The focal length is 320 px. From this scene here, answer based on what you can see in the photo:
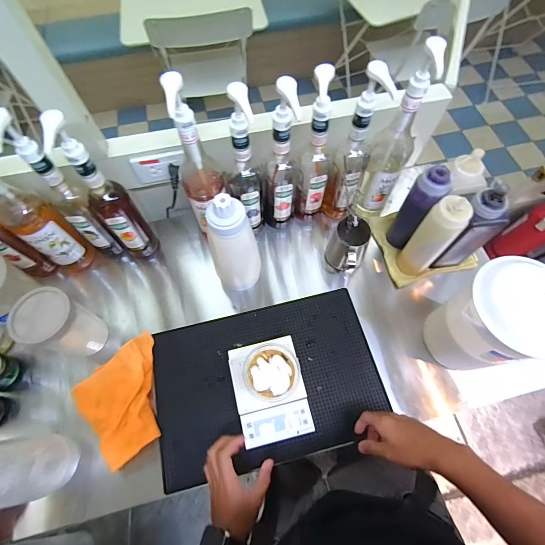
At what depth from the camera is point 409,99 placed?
1.827ft

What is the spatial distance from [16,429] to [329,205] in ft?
2.796

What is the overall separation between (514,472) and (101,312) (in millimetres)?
1617

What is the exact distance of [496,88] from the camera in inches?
83.16

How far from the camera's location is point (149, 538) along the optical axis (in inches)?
45.89

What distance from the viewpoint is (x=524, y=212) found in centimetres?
134.3

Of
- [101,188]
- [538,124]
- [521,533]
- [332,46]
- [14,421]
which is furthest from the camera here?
[538,124]

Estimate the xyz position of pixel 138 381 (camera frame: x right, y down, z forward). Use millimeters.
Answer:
(-264, 216, 628)

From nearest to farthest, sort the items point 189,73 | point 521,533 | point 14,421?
point 521,533 < point 14,421 < point 189,73

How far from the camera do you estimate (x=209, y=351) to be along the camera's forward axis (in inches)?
26.53

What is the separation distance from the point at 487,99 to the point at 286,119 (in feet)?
7.610

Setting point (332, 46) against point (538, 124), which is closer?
point (332, 46)

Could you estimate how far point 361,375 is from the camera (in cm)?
65.2

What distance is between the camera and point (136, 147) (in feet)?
2.112

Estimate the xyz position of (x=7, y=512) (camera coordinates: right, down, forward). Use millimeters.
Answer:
(-480, 435, 575)

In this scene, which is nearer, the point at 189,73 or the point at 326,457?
the point at 326,457

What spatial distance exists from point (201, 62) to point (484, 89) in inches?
73.62

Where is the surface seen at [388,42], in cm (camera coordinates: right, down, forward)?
(61.3, -121.2, 167.2)

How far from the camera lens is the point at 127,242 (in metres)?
0.706

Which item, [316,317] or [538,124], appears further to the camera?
[538,124]

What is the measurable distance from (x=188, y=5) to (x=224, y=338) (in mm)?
1504

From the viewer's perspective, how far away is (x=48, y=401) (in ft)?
2.502

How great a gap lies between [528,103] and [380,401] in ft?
8.244
